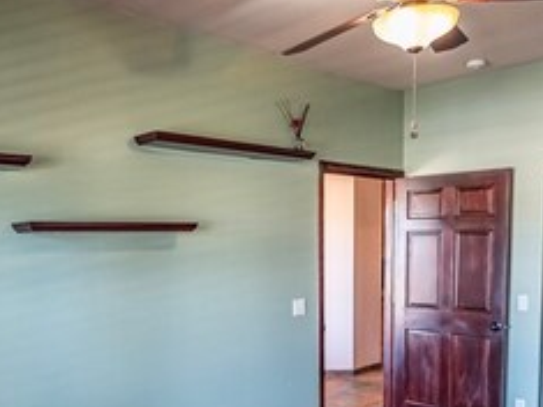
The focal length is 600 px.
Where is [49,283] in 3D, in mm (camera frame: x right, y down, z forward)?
(-1066, 397, 2840)

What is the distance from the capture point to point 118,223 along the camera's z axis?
3016 millimetres

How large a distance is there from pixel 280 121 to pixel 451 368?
7.42ft

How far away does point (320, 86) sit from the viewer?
4283mm

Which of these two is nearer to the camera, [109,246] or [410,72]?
[109,246]

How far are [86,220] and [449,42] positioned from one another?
1851 mm

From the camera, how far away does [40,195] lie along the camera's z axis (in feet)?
9.35

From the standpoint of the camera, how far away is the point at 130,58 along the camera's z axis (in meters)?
3.25

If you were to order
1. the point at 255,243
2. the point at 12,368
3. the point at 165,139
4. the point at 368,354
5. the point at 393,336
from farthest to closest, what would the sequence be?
the point at 368,354, the point at 393,336, the point at 255,243, the point at 165,139, the point at 12,368

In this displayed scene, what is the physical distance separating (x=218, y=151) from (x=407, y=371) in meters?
2.44

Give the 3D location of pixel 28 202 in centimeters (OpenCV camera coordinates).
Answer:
(-112, 1, 281)

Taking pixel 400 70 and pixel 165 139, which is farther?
pixel 400 70

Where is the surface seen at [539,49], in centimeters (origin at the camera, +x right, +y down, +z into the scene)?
(168, -92, 397)

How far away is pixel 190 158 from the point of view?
11.4ft

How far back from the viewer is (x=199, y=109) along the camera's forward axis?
355cm

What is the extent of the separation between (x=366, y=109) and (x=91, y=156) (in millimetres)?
2291

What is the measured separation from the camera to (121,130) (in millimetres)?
3177

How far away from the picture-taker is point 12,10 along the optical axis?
2853mm

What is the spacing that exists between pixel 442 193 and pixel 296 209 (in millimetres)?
1252

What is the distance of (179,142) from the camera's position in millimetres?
3265

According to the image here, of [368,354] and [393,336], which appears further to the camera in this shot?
[368,354]

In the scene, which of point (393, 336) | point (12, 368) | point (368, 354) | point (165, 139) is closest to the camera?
point (12, 368)

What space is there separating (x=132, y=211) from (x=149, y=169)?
25 centimetres
